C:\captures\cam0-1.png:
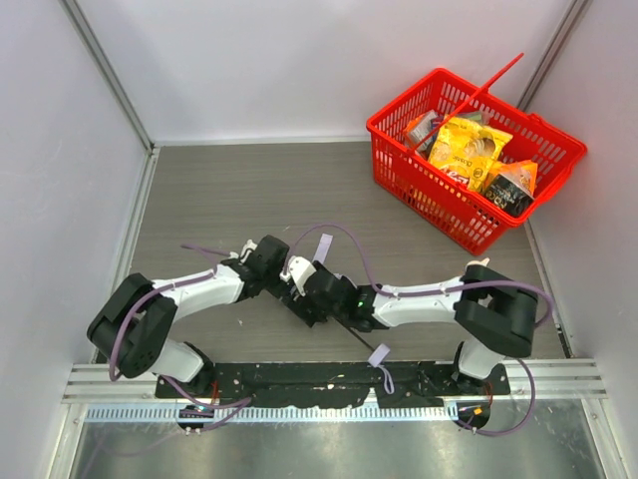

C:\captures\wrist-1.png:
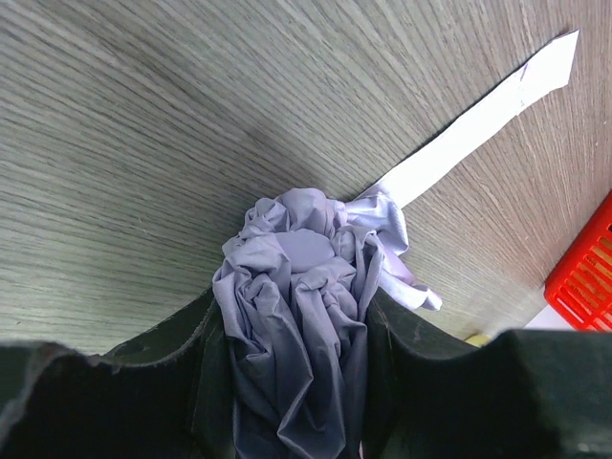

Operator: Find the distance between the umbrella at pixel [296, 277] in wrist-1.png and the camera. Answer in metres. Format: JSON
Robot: {"estimate_m": 0.105}
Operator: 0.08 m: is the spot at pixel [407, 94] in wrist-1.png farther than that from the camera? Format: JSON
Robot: {"estimate": true}
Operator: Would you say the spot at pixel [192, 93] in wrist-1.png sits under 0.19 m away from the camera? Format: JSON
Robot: {"estimate": true}
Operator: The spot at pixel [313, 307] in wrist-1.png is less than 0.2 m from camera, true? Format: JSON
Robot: {"estimate": true}
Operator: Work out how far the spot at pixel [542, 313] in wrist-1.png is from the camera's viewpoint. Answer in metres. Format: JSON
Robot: {"estimate_m": 0.634}
